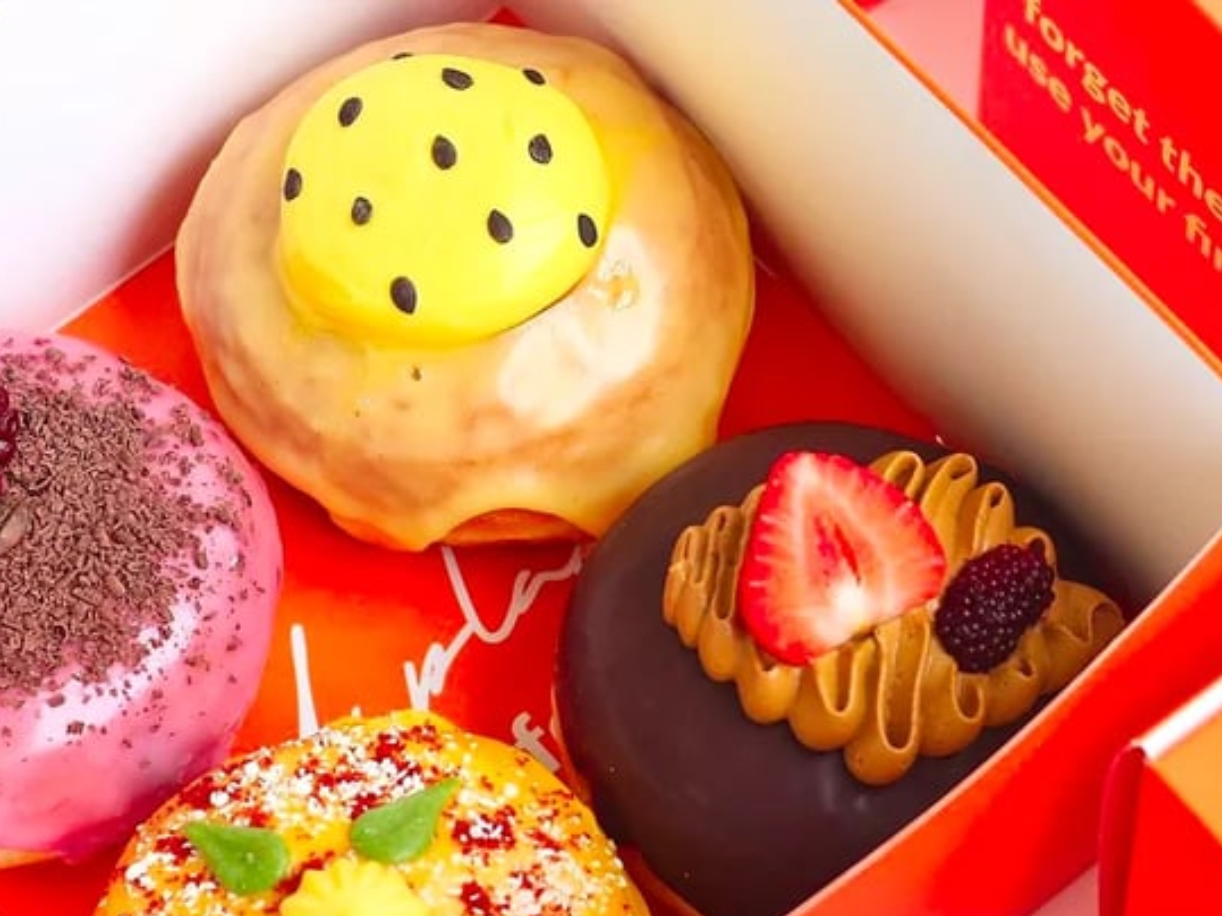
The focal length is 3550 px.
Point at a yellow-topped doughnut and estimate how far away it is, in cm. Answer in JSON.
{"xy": [488, 314], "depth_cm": 55.8}
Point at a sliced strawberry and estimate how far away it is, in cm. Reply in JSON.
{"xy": [833, 556], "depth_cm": 52.4}
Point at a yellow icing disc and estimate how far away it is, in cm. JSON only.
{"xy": [440, 200], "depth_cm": 55.8}
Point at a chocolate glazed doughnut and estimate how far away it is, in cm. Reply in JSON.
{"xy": [697, 726], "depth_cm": 53.1}
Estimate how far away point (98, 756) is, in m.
0.545
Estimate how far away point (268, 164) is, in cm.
58.2
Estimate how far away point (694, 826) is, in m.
0.530
